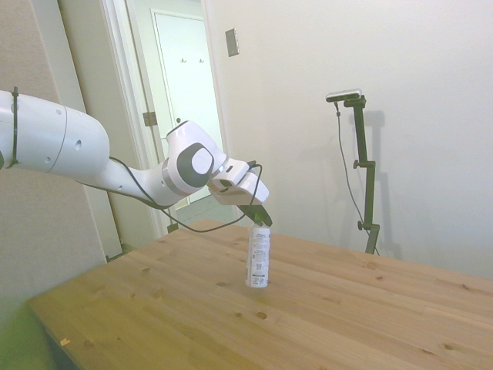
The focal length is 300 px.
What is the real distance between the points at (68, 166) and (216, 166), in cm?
32.0
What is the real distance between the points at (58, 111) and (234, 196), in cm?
42.9
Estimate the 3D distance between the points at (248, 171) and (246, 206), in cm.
13.7
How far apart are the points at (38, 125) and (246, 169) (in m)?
0.408
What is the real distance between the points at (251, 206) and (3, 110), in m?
0.525
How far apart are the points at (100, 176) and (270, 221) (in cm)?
44.4
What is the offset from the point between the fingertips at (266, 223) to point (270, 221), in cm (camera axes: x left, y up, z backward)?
-1.1, 0.6, 1.7
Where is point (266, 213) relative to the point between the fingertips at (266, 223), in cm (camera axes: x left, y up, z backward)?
0.2, 2.8, 3.0
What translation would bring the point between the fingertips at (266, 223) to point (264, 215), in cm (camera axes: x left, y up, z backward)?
0.6, 2.5, 3.4
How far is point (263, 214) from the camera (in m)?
0.798
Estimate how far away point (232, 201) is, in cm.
80.6
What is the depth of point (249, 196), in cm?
72.2
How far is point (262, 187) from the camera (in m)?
0.711
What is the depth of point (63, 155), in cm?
44.9
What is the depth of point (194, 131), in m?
0.687
